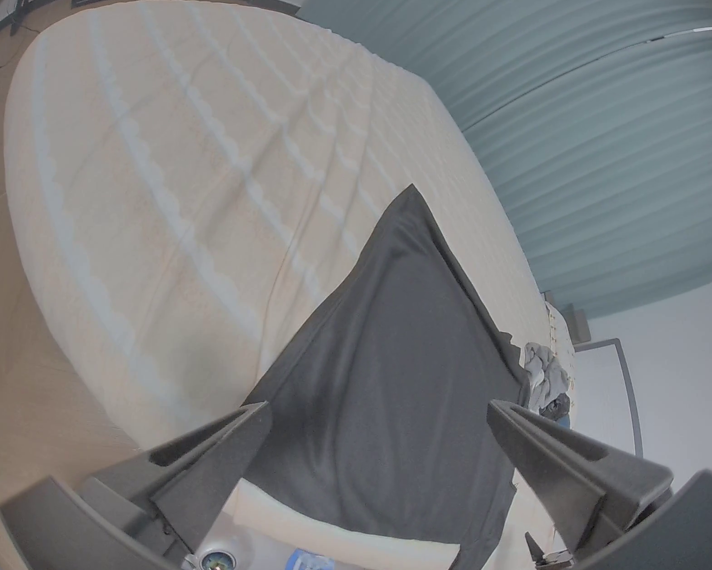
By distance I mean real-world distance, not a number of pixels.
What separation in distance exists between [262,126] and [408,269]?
0.793 ft

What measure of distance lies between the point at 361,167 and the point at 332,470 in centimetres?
35.5

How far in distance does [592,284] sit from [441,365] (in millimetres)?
1950

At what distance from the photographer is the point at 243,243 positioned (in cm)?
18.6

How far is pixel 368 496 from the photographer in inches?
6.47

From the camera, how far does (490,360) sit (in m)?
0.404

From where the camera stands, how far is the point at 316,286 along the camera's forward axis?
21.7cm

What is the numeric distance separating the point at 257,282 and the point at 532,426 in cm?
19.4

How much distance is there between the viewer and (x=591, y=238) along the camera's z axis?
3.724 feet

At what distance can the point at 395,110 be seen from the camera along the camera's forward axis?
1.630ft

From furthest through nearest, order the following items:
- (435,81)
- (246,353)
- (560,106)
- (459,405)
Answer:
1. (435,81)
2. (560,106)
3. (459,405)
4. (246,353)

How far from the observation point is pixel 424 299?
299 millimetres

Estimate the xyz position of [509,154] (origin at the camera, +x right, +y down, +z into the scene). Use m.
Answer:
(0.947, -0.832, 1.190)

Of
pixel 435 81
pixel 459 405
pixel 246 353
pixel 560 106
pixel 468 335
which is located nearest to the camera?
pixel 246 353

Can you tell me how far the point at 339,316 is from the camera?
0.700 feet

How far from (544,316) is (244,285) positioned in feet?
4.882

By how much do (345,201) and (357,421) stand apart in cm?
23.3

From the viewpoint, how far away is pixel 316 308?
21.1cm

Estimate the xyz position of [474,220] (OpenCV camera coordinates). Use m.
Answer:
(0.336, -0.187, 0.614)

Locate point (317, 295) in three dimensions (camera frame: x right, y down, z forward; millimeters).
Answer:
(-36, 9, 216)

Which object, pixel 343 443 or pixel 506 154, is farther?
pixel 506 154
